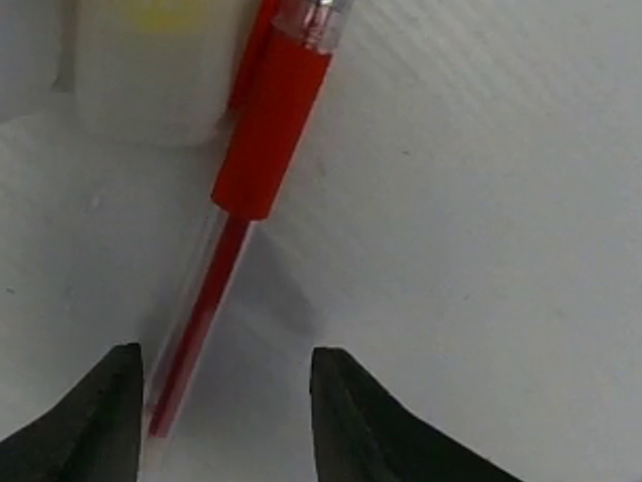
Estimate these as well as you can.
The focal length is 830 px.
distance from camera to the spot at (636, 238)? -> Roughly 16.1 cm
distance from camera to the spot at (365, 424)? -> Roughly 10.5 cm
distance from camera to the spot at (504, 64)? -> Roughly 14.1 cm
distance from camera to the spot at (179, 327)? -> Roughly 15.2 cm
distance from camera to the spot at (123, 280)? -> Roughly 14.6 cm
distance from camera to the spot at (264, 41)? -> Roughly 13.0 cm
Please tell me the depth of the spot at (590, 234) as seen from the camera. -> Roughly 15.9 cm
